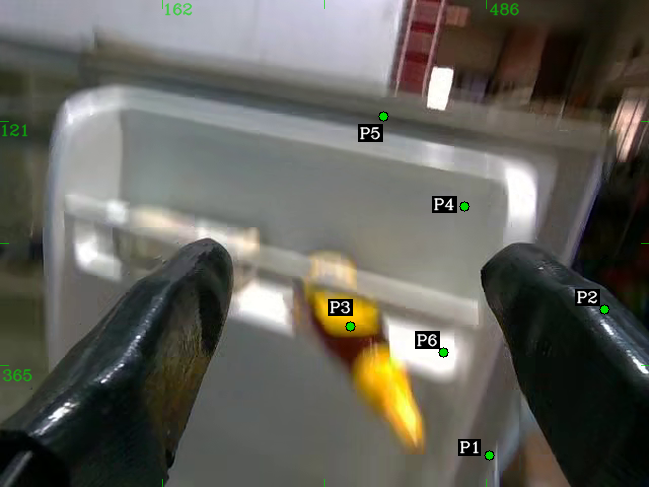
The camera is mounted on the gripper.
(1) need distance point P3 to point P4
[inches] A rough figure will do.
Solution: 5 inches
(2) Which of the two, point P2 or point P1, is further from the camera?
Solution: point P1
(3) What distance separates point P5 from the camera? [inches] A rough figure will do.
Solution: 13 inches
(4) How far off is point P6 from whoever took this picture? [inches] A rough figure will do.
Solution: 11 inches
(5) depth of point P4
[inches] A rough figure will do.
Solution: 12 inches
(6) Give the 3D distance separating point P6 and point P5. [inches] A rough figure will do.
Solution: 7 inches
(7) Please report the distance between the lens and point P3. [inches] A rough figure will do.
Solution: 12 inches
